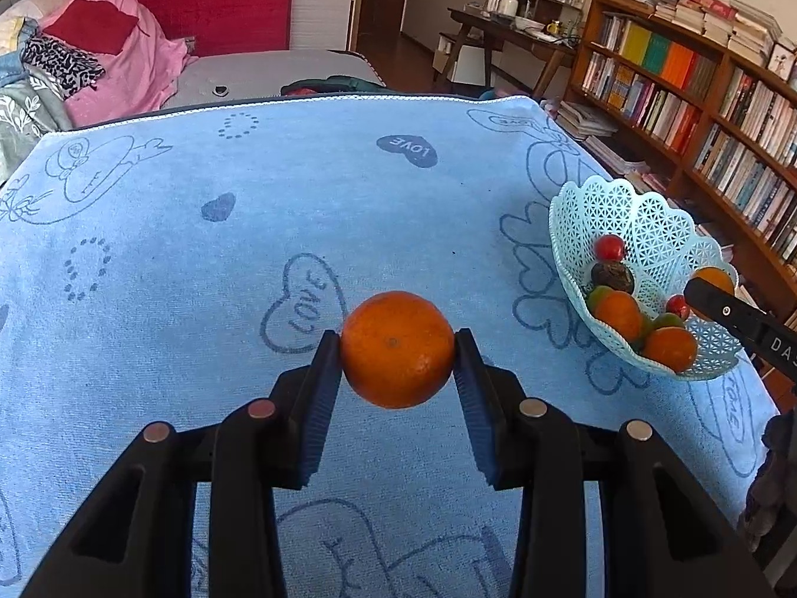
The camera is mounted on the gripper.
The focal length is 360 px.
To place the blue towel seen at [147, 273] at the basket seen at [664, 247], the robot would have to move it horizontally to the right in the image.
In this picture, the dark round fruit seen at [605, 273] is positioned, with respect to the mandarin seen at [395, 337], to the right.
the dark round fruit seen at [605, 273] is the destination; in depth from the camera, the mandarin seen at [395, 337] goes farther
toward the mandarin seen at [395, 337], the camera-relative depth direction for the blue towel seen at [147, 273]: closer
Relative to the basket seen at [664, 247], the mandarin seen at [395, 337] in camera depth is closer.
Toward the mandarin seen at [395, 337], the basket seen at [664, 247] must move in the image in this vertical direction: down.
